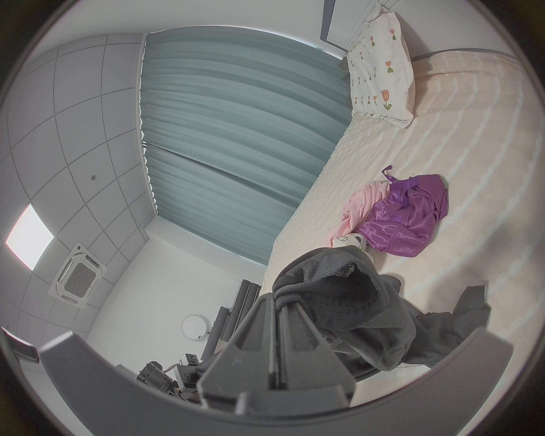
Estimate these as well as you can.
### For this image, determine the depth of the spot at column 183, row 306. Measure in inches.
approximately 90.1 inches

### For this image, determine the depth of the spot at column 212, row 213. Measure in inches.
approximately 94.3 inches

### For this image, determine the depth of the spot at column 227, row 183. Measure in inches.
approximately 75.4 inches

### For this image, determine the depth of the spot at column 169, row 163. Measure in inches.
approximately 74.0 inches

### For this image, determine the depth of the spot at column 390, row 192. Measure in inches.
approximately 12.6 inches

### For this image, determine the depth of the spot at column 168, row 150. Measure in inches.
approximately 67.8 inches

